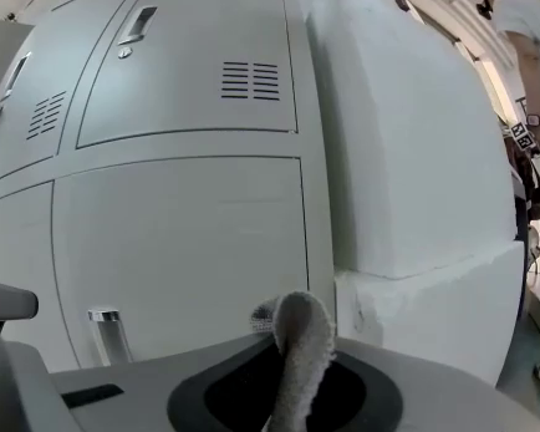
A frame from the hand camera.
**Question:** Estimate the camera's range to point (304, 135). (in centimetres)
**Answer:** about 20.3 cm

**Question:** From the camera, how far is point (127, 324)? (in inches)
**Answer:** about 6.0 in

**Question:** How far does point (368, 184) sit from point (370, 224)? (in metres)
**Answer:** about 0.042 m

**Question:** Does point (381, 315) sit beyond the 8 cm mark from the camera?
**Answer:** yes

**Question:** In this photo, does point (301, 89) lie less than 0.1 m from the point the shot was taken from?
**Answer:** no

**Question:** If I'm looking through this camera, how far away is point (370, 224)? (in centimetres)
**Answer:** about 17.7 cm

